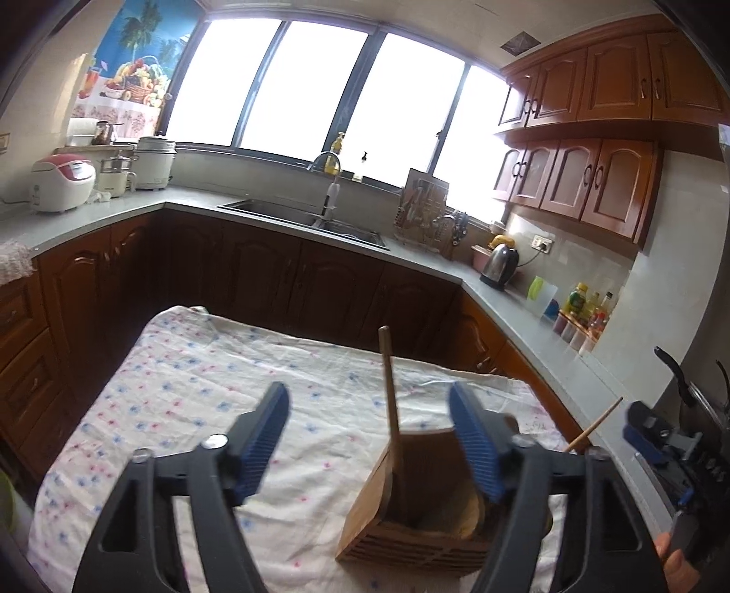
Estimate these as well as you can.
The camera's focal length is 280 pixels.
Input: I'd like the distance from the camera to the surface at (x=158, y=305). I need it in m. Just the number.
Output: 1.232
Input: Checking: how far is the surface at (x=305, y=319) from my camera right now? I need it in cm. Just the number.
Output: 131.5
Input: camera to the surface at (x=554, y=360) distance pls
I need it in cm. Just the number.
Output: 68.7
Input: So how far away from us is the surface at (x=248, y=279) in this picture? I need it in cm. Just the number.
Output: 121.6
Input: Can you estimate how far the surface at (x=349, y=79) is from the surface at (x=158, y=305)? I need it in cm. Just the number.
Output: 200.1
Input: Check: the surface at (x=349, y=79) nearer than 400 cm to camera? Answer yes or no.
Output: Yes
